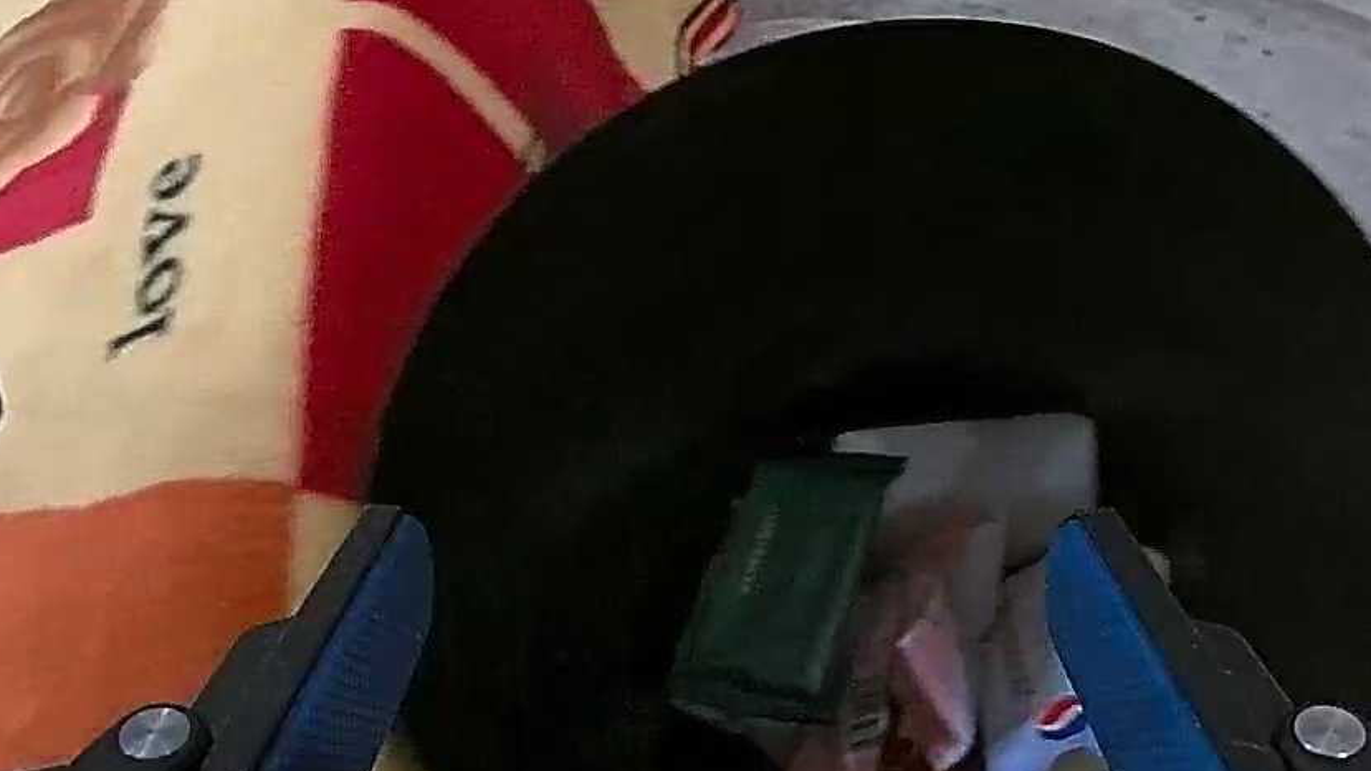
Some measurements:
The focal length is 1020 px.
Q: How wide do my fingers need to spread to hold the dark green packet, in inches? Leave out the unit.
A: 1.7
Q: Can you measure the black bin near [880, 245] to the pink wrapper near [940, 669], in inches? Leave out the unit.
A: 4.6
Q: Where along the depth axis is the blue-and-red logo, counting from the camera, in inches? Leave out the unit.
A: 9.7
